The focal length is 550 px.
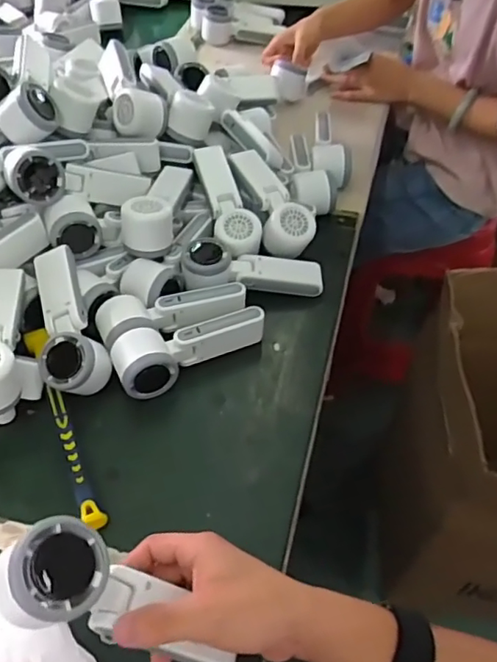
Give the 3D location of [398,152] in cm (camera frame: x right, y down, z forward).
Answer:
(27.3, -32.4, 103.4)

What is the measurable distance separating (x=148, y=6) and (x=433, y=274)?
0.85 m

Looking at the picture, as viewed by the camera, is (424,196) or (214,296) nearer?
(214,296)

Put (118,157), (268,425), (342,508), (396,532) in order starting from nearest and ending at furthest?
1. (268,425)
2. (118,157)
3. (396,532)
4. (342,508)

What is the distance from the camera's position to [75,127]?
2.255ft

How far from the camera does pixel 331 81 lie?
3.270 ft

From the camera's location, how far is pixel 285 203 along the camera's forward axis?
691 mm

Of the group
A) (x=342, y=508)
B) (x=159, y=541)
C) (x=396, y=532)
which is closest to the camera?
(x=159, y=541)

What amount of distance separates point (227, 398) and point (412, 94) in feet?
2.16

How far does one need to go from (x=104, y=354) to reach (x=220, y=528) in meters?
0.21

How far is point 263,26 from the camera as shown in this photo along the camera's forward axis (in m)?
1.16

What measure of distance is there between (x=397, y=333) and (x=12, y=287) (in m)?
1.38

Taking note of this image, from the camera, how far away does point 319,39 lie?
99.8 cm

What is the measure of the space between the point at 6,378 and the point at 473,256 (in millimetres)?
939

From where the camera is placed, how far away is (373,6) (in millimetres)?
1021

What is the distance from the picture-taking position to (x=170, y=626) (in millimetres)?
325

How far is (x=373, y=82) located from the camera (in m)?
0.95

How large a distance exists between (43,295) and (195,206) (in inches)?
9.55

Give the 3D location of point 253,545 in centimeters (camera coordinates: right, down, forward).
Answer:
(0.4, 18.6, 46.9)

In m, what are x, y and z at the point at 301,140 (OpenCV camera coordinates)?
(0.077, -0.279, 0.830)

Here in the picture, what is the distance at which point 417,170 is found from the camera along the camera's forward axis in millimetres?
1005

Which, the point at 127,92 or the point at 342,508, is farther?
the point at 342,508

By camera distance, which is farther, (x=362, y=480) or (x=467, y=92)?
(x=362, y=480)
